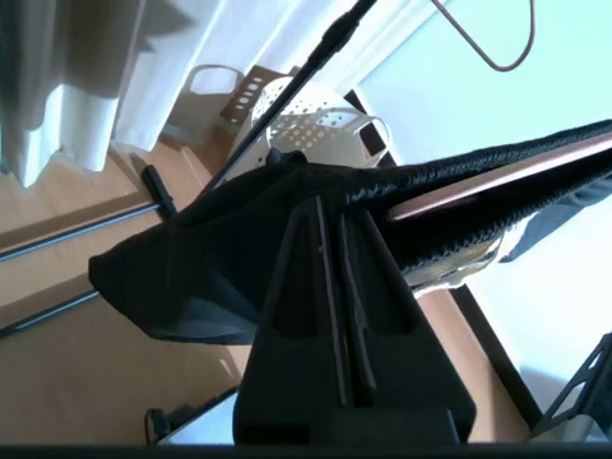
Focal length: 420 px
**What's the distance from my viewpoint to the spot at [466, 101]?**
The camera is 1.513 metres from the spot at [466, 101].

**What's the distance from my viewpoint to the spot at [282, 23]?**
The camera is 1.004 metres from the spot at [282, 23].

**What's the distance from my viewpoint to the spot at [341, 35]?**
The camera is 0.574 metres from the spot at [341, 35].

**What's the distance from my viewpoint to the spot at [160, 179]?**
The camera is 1.220 metres from the spot at [160, 179].

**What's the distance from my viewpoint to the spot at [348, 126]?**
The camera is 1.381 metres from the spot at [348, 126].

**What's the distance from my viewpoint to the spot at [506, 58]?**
The camera is 1.367 metres from the spot at [506, 58].

